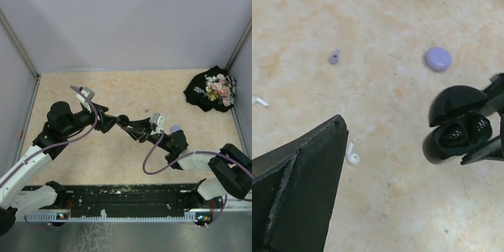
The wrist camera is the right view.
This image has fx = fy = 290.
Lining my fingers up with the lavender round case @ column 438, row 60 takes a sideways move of 2.7 centimetres to the right.
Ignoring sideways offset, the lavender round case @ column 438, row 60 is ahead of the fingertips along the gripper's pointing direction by 29.9 centimetres.
